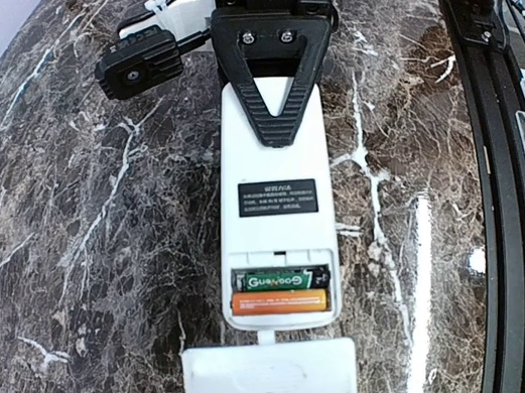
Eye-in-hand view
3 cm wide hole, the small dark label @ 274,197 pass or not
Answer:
yes
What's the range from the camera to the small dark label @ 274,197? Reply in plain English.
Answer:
Looking through the camera, the small dark label @ 274,197 is about 0.160 m away.
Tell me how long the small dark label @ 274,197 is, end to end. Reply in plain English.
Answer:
At full length, the small dark label @ 274,197 measures close to 0.036 m.
